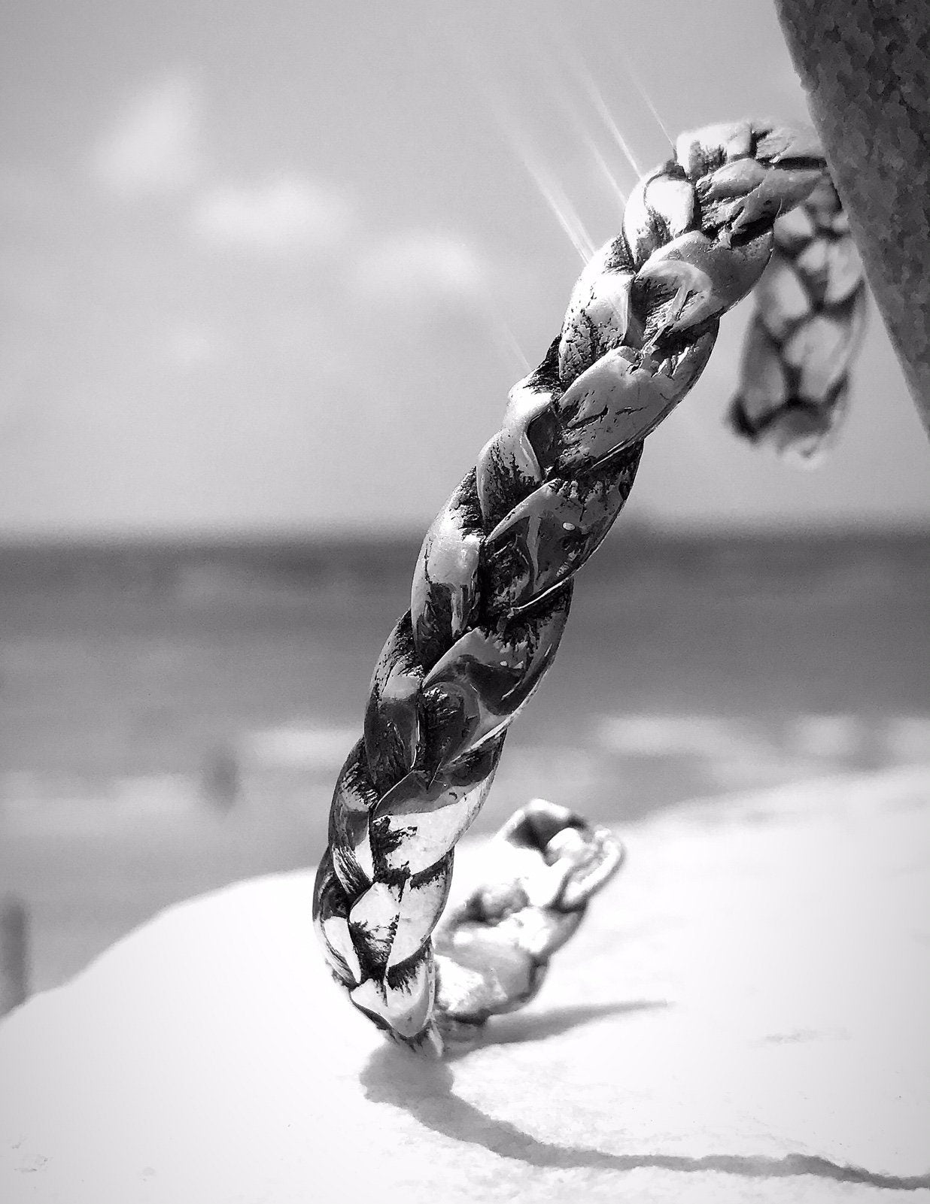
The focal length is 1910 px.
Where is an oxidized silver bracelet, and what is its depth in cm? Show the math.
Location: (537, 555)
Endpoints: (364, 1011), (776, 129)
Size in pixels = √((776 − 364)² + (1011 − 129)²) = 973 px
Real size ≈ 6.1 cm
Distance from the camera = focal length × real size ÷ size in pixels = 1910 × 6.1 ÷ 973 = 12.0 cm
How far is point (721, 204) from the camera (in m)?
0.115
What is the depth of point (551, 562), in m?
0.115
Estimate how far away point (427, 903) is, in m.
0.127
